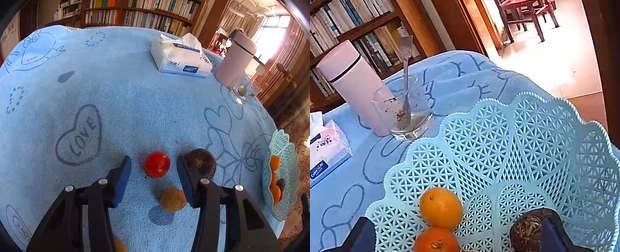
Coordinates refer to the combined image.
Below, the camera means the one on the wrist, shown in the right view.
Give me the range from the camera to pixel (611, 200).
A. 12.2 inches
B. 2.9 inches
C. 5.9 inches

C.

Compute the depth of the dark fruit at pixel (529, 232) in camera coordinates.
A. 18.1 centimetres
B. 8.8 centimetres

A.

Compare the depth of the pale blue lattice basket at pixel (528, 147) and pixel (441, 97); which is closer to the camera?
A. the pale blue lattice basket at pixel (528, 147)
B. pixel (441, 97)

A.

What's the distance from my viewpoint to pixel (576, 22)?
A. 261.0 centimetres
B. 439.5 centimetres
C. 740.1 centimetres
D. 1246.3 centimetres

A.

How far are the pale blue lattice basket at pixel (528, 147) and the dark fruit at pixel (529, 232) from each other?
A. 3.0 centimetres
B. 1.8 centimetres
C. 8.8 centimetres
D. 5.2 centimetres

C.

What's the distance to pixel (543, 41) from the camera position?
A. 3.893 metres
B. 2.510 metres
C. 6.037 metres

B.

